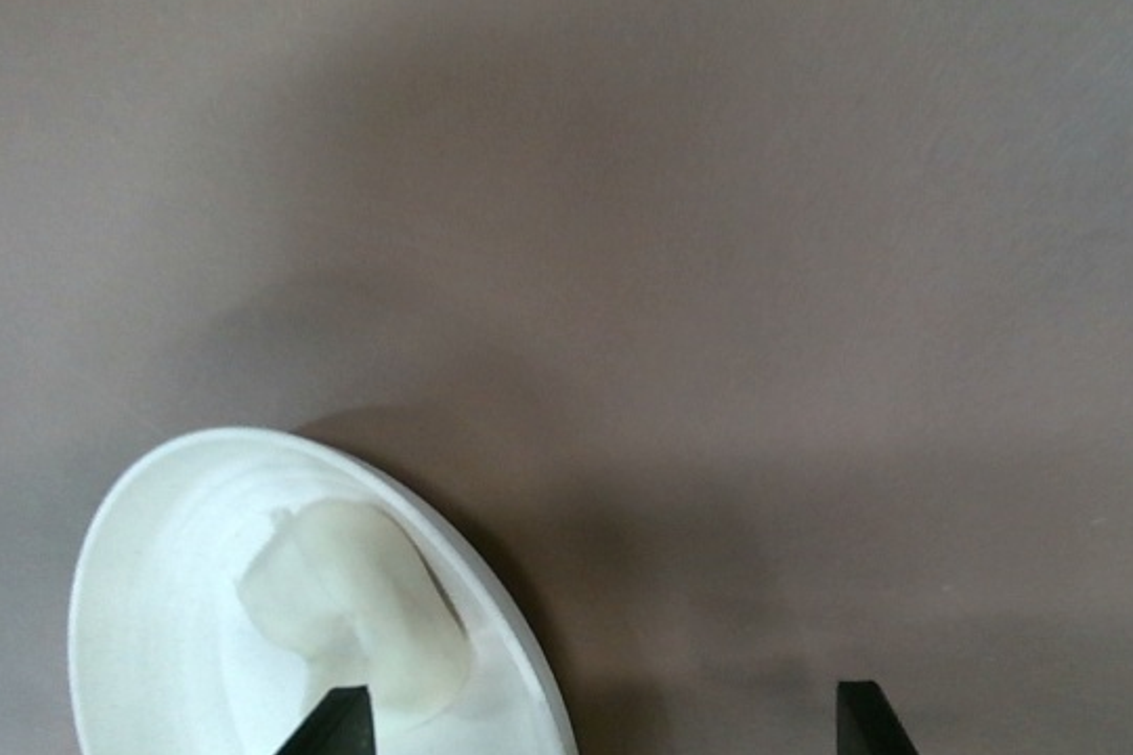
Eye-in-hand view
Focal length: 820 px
Q: Please compare the plate and the bun and say which is nearer to the camera.
A: bun
Q: longest dimension the bun
In millimeters, please. No need to be exact. Digits only.
A: 66
